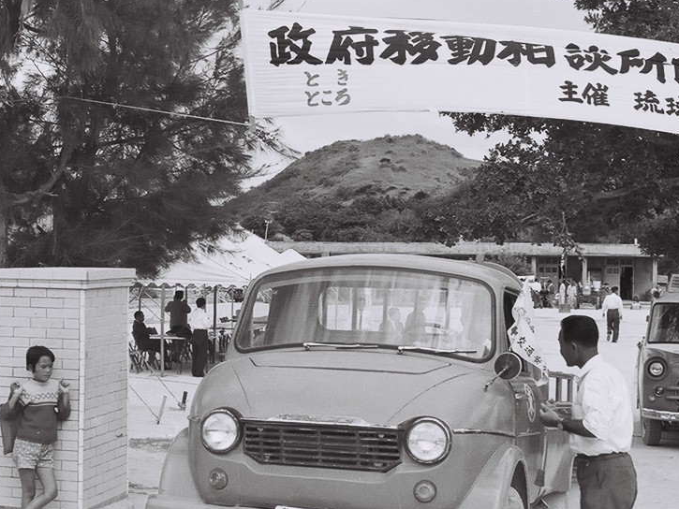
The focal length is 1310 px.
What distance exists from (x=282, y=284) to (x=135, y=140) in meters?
8.14

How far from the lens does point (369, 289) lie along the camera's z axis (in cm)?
779

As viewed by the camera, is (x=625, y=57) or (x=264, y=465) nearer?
(x=264, y=465)

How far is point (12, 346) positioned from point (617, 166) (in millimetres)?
11465

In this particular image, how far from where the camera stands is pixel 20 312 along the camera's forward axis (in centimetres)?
970

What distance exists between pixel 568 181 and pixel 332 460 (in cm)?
1339

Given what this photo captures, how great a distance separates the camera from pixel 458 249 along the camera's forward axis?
77.1 metres

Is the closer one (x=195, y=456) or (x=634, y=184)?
(x=195, y=456)

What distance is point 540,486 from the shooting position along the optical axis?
844cm

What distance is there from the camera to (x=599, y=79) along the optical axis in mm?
13786

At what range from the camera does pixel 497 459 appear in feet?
23.2

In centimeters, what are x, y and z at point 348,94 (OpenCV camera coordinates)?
(9, -160, 1329)

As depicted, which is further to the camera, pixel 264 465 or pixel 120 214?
pixel 120 214

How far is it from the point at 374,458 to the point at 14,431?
367 centimetres

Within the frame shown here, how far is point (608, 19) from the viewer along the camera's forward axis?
19982mm

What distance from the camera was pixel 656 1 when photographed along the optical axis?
19350 millimetres

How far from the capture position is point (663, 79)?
46.3 ft

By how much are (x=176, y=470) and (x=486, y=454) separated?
169cm

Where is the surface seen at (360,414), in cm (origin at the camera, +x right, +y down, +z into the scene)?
(10, 82, 676)

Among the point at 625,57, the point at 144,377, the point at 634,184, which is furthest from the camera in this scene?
the point at 144,377

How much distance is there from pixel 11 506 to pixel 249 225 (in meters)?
9.93

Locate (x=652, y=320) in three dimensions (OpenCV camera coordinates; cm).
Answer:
(426, 91, 1850)

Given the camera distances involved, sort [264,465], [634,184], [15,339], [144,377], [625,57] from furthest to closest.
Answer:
[144,377], [634,184], [625,57], [15,339], [264,465]
